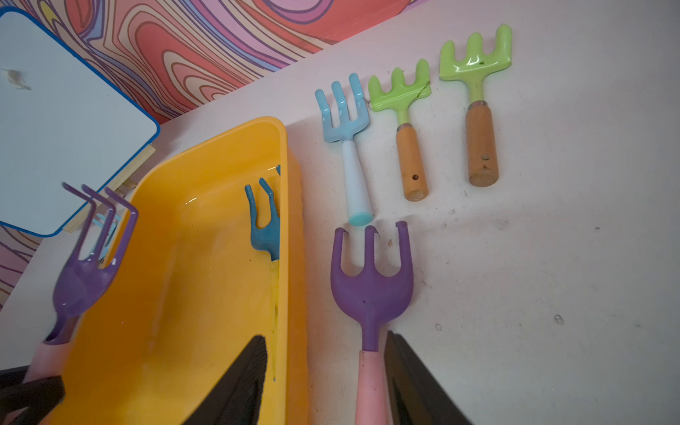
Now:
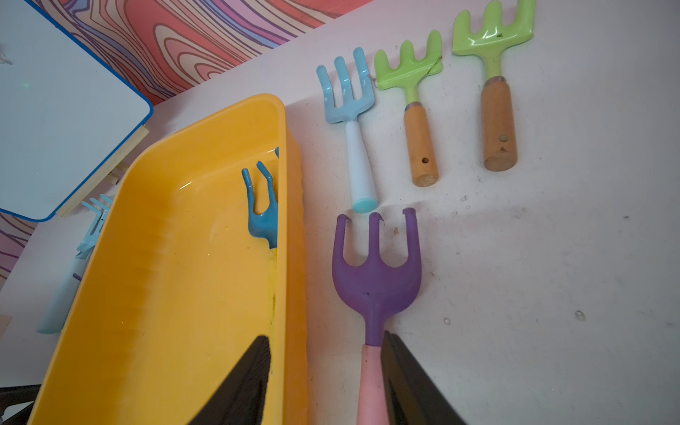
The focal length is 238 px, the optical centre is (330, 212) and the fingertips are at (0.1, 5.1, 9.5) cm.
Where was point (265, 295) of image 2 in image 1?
[267, 305]
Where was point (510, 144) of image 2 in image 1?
[492, 162]
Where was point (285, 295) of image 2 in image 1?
[287, 305]
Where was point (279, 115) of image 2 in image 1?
[281, 136]
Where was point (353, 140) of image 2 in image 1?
[350, 158]
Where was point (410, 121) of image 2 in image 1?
[402, 140]
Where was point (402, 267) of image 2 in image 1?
[396, 277]
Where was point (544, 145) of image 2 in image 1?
[523, 162]
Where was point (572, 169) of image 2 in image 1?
[549, 185]
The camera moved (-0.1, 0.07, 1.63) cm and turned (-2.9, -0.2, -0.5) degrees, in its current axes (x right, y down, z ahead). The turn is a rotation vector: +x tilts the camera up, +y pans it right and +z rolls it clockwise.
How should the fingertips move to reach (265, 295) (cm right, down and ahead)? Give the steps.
Same point in image 1: (267, 305)
Lens distortion: small
Without the rotation = (267, 305) rotated by (2.9, 0.2, 0.5) degrees = (268, 291)
Parallax in y = 291 - 295 = -4 px, too small to triangulate
Estimated depth: about 24.0 cm
Right of the camera: about -6.6 cm
Down from the camera: about 7.8 cm
From the fingertips = (right, down, depth) - fingertips = (-6.6, 7.8, 24.0) - (0.1, 5.1, 9.5) = (-6.7, 2.7, 14.5) cm
Would the fingertips close on that exact spot? no
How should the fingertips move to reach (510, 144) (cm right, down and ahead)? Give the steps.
Same point in image 1: (492, 162)
Lens distortion: small, but non-square pixels can throw off triangulation
Estimated depth: about 19.5 cm
Right of the camera: about 14.8 cm
Down from the camera: about -5.2 cm
From the fingertips = (right, down, depth) - fingertips = (14.8, -5.2, 19.5) - (0.1, 5.1, 9.5) = (14.7, -10.3, 10.0) cm
Would the fingertips close on that exact spot? no
